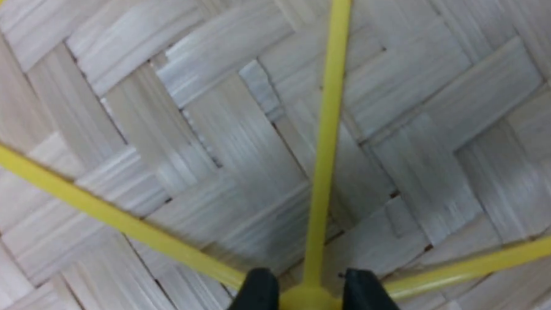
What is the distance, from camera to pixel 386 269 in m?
0.138

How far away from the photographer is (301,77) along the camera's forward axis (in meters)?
0.136

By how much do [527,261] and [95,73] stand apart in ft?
0.392

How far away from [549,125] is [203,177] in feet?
0.292

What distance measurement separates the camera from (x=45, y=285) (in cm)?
14.1

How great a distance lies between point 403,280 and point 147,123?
7.5 cm

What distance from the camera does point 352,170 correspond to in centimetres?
13.8

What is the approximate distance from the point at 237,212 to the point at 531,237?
0.251 feet

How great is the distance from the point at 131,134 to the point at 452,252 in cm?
8.6

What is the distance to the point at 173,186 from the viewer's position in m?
0.136

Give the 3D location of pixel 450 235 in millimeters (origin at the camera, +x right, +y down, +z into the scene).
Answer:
(45, 21, 139)

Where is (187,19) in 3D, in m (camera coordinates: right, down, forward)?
(-0.021, -0.033, 0.137)

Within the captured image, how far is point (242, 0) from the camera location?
5.31 inches

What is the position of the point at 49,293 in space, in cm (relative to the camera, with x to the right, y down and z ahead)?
(-5.7, 3.5, 14.1)

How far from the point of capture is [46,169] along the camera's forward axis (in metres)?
0.140

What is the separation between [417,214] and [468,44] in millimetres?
45

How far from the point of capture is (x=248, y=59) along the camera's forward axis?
0.136 m

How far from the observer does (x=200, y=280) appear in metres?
0.135
